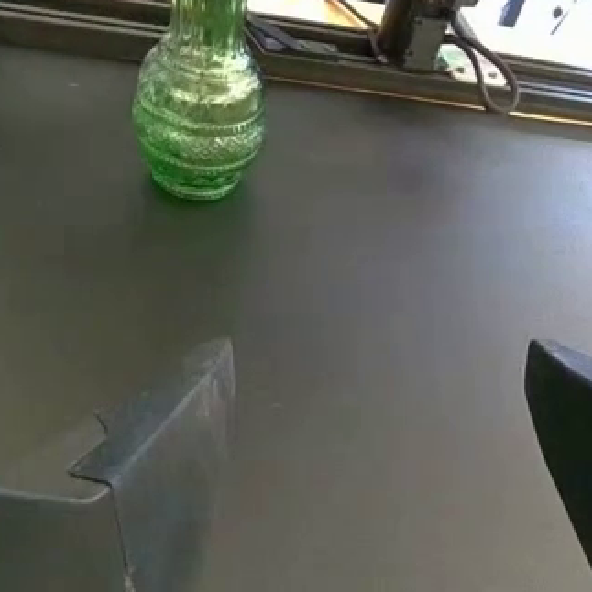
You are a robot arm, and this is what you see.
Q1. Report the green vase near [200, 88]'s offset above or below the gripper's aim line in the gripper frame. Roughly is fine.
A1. 0.03 m up

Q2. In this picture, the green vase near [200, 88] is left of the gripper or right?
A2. left

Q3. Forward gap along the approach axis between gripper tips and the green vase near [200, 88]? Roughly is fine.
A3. 0.23 m

